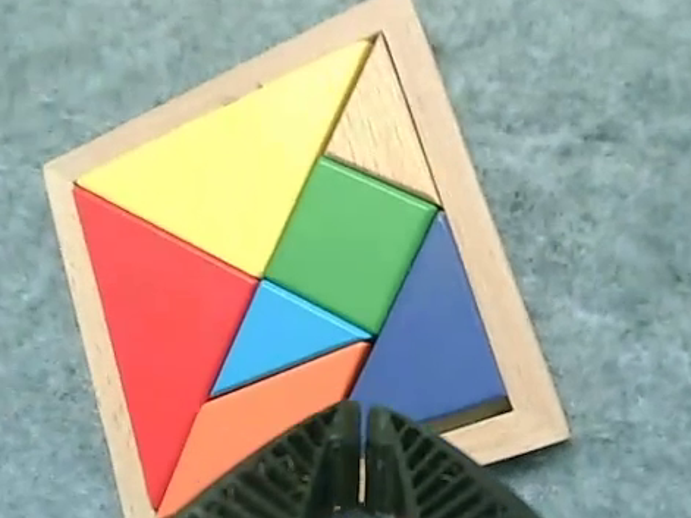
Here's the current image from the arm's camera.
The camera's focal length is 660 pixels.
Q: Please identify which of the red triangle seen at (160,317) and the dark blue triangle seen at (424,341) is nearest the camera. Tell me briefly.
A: That would be the dark blue triangle.
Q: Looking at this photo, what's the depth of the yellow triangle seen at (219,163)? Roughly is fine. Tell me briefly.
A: Roughly 0.19 m from the viewpoint.
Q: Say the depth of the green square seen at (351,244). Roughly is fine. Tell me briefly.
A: I'd say 0.17 m.
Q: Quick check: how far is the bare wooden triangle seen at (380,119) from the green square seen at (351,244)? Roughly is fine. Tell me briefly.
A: Roughly 0.03 m in a straight line.
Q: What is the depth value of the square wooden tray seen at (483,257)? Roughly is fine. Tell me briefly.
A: Somewhere near 0.16 m.
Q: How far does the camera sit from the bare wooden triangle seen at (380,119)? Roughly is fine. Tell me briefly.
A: 0.17 m, roughly.
